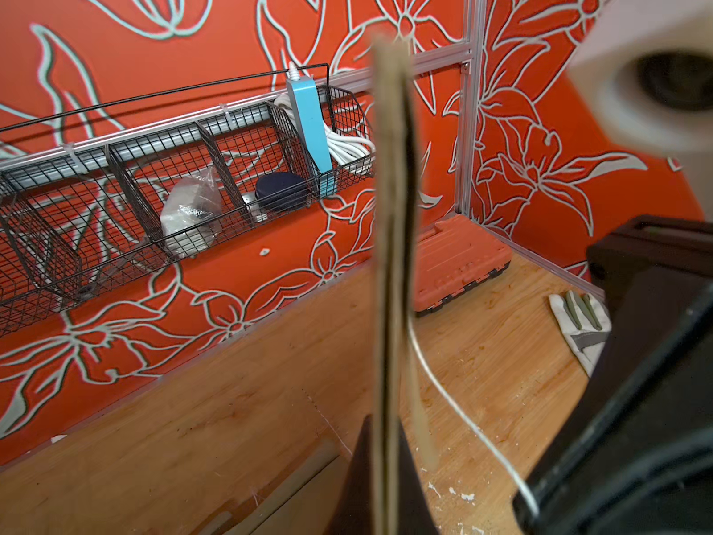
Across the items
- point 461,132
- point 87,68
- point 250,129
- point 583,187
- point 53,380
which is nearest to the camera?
point 87,68

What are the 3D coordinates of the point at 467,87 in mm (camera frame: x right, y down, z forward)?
(272, -410, 697)

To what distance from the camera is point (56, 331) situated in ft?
1.690

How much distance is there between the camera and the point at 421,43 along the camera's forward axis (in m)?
0.600

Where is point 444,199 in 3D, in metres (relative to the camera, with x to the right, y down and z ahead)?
(0.262, -0.189, 0.858)

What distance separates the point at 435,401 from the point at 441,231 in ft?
1.259

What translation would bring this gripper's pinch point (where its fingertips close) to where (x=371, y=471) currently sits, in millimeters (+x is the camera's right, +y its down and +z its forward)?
(-5, -2, -24)

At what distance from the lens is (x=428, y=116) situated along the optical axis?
2.274ft

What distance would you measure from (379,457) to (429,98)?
0.744 m

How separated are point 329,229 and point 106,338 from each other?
440 millimetres

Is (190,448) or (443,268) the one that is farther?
(443,268)

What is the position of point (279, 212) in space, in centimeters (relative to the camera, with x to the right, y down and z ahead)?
(-11.2, -7.8, 45.6)

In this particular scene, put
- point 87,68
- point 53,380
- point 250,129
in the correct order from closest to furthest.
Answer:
point 87,68
point 250,129
point 53,380

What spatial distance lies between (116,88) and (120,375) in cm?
46.8

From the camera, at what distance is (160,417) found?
56.3 cm

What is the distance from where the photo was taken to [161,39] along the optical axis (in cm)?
38.6

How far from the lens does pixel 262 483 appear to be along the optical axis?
458 mm

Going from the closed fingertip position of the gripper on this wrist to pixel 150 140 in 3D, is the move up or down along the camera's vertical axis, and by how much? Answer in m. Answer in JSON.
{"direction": "up", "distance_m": 0.210}

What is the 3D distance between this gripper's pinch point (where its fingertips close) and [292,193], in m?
0.408

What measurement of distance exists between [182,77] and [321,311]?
1.478ft

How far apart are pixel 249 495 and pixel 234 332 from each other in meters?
0.318

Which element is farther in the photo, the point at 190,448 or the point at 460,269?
the point at 460,269

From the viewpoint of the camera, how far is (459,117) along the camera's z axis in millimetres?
744

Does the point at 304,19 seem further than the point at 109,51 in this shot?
Yes

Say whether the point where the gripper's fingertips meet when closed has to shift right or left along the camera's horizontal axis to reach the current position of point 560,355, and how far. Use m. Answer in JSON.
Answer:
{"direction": "right", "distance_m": 0.353}

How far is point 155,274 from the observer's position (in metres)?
0.559

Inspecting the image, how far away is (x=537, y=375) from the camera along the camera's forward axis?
1.604ft
